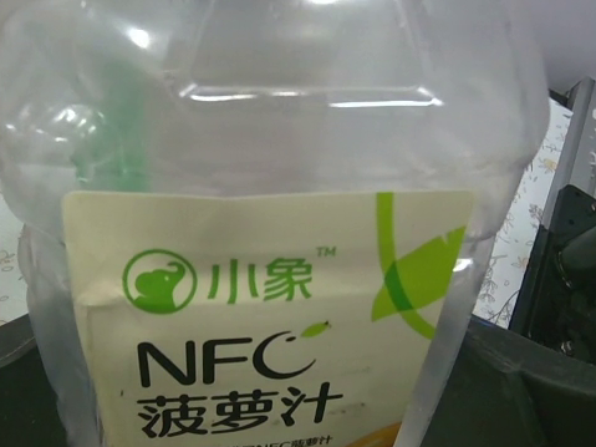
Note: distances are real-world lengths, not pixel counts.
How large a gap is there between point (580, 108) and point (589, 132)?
36mm

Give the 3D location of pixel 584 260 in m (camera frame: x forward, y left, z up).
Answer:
(0.439, -0.248, -0.032)

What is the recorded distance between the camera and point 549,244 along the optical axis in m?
0.476

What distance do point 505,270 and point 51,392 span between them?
432 millimetres

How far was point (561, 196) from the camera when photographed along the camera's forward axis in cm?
51.2

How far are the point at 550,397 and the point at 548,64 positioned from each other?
675 mm

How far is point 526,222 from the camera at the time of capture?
0.492m

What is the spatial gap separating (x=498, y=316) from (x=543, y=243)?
0.321 ft

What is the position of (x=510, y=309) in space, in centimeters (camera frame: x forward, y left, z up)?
(43.8, -18.5, -7.5)

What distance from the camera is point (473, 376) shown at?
0.093 m

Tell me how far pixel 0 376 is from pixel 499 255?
1.482 feet

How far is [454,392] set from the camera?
0.102m

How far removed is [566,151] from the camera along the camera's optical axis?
0.562m

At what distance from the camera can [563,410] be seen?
0.066m

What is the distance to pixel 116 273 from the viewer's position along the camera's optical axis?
0.059 meters

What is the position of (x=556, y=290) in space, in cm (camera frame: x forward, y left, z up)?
(45.2, -23.2, -6.0)

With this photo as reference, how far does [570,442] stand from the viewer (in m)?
0.064
